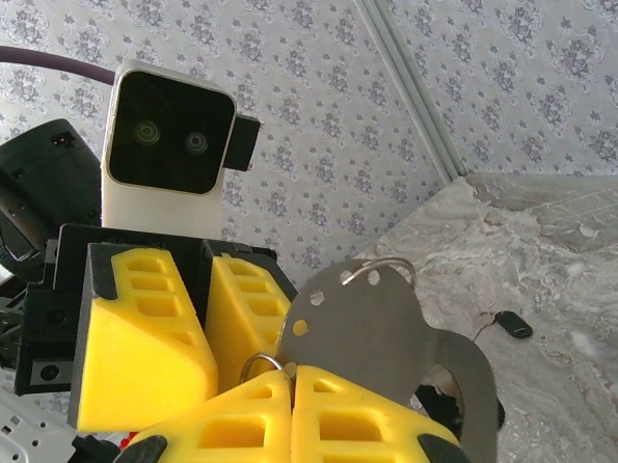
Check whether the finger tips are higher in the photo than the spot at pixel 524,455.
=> Yes.
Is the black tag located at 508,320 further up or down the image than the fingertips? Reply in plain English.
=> In the image, the black tag located at 508,320 appears further up.
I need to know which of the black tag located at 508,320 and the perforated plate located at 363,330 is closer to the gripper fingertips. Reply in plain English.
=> closer: the perforated plate
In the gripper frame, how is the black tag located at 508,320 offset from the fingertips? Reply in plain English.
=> Shift 0.241 m right, 0.197 m down and 0.287 m forward.
